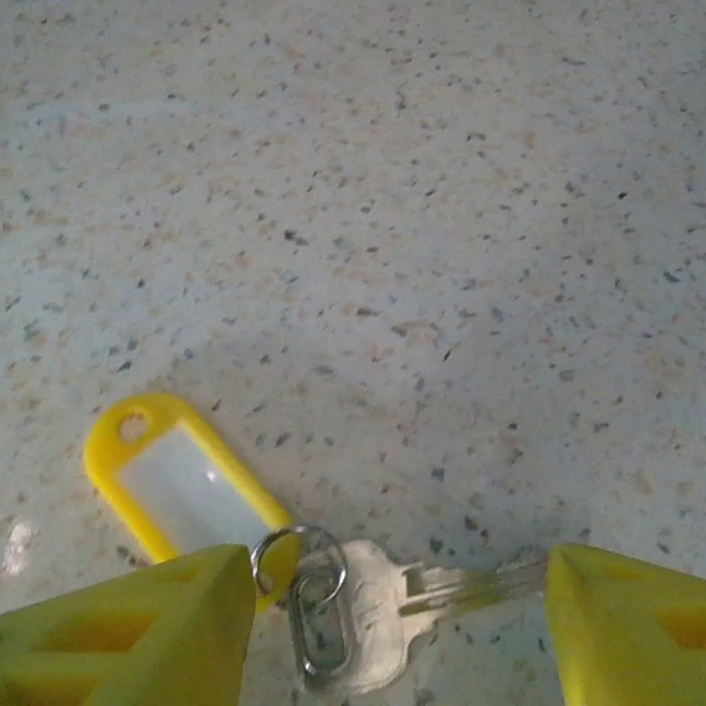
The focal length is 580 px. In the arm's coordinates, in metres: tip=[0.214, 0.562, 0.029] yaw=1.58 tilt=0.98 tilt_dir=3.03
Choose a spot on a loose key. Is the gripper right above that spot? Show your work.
Loose key: at (366, 618)
Spot straight below the gripper: (386, 585)
Offset right in the picture ≈ -0.003 m
Offset up in the picture ≈ -0.006 m
Picture right, in the arm's axes = (cos(yaw), sin(yaw)) = (cos(1.58), sin(1.58)) = (-0.009, 1.000)
Picture up, in the arm's axes = (-sin(yaw), cos(yaw)) = (-1.000, -0.009)
Move = offset right × picture right + offset up × picture up = -0.003 × (-0.009, 1.000) + (-0.006) × (-1.000, -0.009) = (0.006, -0.003) m
New position = tip + move = (0.214, 0.562) + (0.006, -0.003) = (0.220, 0.559) m
Distance to move = √(0.006² + (-0.003)²) = 0.007 m
Lined up (within 0.02 m)? 0.007 < 0.02, so yes
